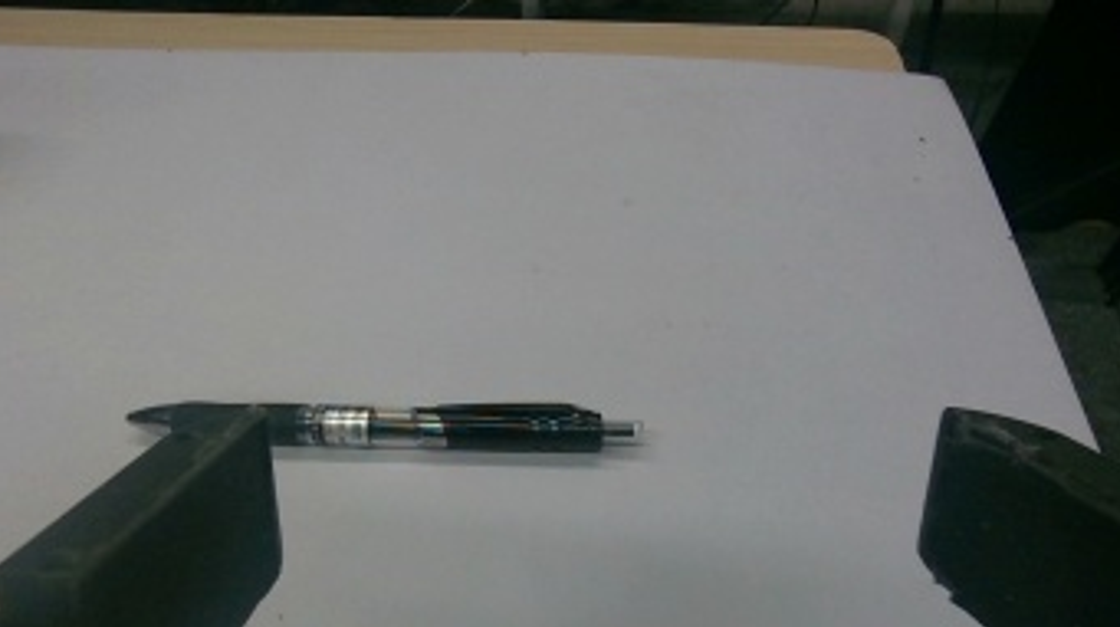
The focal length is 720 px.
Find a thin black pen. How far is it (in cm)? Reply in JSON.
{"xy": [395, 428], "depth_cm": 19.9}
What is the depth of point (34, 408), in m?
0.224
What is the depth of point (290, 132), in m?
0.325
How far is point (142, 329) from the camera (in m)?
0.244
